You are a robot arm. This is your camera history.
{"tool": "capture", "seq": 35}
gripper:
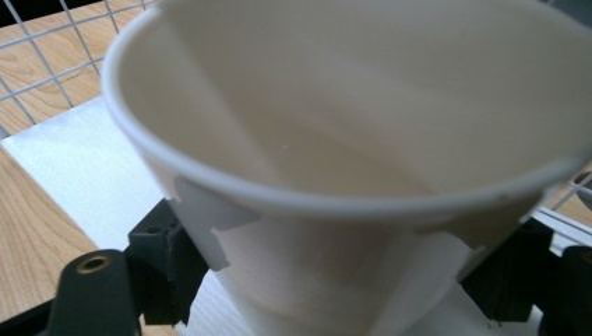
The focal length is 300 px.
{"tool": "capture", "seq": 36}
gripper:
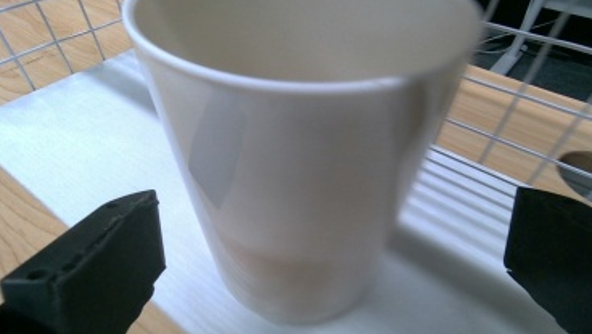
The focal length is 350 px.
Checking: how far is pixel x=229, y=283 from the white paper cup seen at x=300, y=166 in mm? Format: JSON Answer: {"estimate_mm": 78}
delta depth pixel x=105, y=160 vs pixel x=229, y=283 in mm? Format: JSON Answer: {"estimate_mm": 60}
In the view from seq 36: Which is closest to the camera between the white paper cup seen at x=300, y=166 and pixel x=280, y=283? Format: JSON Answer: {"estimate": "white paper cup seen at x=300, y=166"}
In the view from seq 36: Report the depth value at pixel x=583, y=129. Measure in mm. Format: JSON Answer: {"estimate_mm": 241}
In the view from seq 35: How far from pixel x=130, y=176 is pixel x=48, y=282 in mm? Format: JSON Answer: {"estimate_mm": 60}
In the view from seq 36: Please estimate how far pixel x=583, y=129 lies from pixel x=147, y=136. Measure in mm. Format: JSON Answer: {"estimate_mm": 289}
